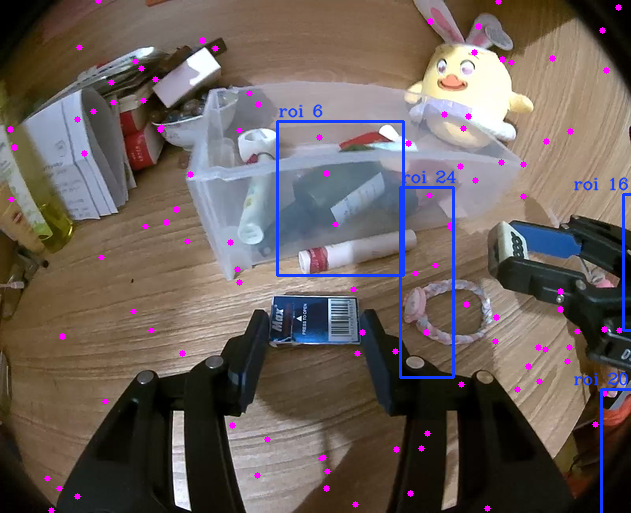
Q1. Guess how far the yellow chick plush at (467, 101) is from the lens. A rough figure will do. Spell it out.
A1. nine inches

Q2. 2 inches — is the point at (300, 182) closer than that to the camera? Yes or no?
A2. no

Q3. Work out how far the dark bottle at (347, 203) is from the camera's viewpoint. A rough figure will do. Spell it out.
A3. five inches

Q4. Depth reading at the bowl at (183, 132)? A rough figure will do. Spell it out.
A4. eight inches

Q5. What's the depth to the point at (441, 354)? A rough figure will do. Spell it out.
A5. five inches

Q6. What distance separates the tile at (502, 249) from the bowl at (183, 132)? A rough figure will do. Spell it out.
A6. eleven inches

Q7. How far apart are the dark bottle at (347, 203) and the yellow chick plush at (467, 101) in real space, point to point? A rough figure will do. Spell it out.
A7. eleven inches

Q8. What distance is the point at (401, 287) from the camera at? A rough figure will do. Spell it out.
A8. six inches

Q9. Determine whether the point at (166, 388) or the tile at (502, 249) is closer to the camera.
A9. the point at (166, 388)

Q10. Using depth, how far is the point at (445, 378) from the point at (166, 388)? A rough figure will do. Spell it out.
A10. four inches

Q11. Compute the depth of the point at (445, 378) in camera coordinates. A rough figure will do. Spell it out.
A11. three inches

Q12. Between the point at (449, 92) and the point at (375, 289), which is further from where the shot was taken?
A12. the point at (449, 92)

